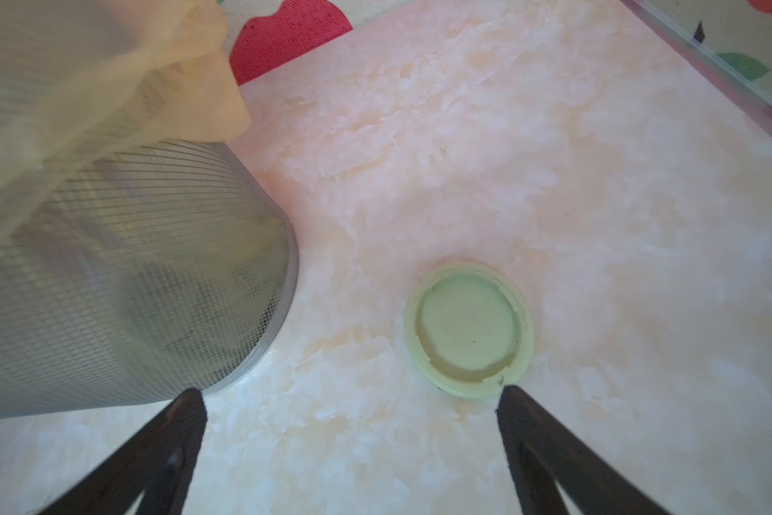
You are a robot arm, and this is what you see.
The separation between the fingertips and the pale green lid at x=469, y=330 measures 13.8 cm.
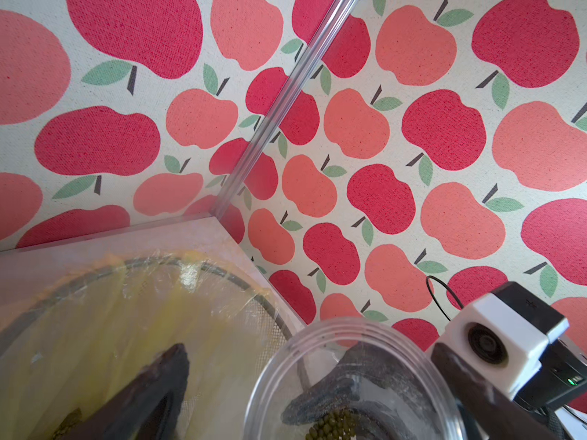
The separation between the fingertips and the yellow bag at x=76, y=324 measures 19.1 cm.
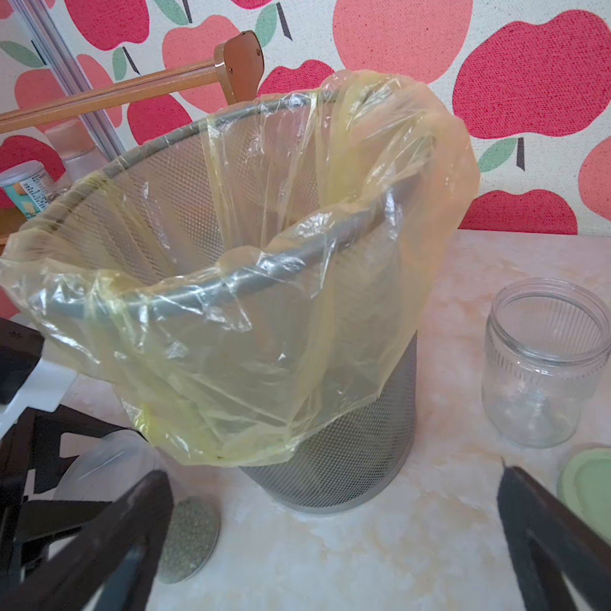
The separation between the fingertips and the mung beans at x=191, y=533 measures 25.7 cm.
